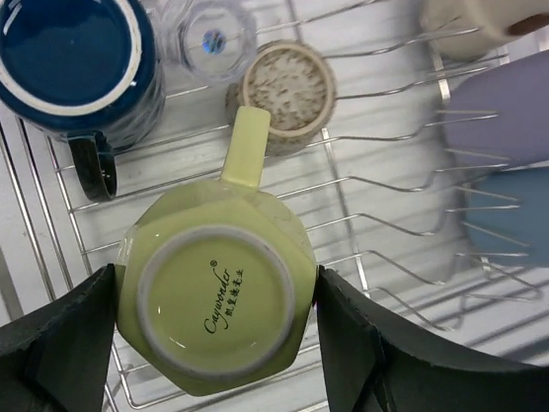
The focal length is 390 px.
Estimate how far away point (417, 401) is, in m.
0.064
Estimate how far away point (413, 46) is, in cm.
32.5
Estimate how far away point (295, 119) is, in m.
0.245
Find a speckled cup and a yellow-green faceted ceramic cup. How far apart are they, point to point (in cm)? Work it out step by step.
Speckled cup: pixel (287, 87), depth: about 24.3 cm
Yellow-green faceted ceramic cup: pixel (214, 325), depth: about 12.0 cm
Difference in the image plane: about 12.5 cm
Depth difference = 24.3 - 12.0 = 12.3 cm
Total distance = sqrt(difference in the image plane^2 + depth difference^2) = sqrt(12.5^2 + 12.3^2) = 17.5 cm
